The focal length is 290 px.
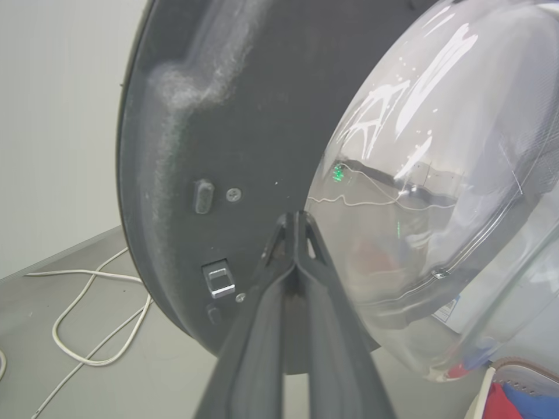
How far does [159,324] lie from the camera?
27.30 inches

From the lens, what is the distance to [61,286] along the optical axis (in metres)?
0.806

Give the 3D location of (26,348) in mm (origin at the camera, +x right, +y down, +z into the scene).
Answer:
(-560, 308, 665)

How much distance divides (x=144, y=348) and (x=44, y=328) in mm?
264

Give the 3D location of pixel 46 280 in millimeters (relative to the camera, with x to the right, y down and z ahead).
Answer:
(-637, 196, 828)

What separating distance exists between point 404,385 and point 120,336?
2.032 feet

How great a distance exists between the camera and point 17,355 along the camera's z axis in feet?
2.141

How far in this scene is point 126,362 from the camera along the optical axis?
621 millimetres

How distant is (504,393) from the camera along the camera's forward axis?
15.52 inches

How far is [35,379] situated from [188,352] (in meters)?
0.304

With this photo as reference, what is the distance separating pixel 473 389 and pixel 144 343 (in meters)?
0.687

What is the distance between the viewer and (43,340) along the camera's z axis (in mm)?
679

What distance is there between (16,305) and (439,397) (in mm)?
1012

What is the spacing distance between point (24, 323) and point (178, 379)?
43.3cm

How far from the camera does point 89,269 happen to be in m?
0.849

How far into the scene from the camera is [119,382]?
59.0 cm

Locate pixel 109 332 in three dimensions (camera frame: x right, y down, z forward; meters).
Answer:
(-0.383, 0.279, 0.680)

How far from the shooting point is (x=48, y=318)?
0.725 meters
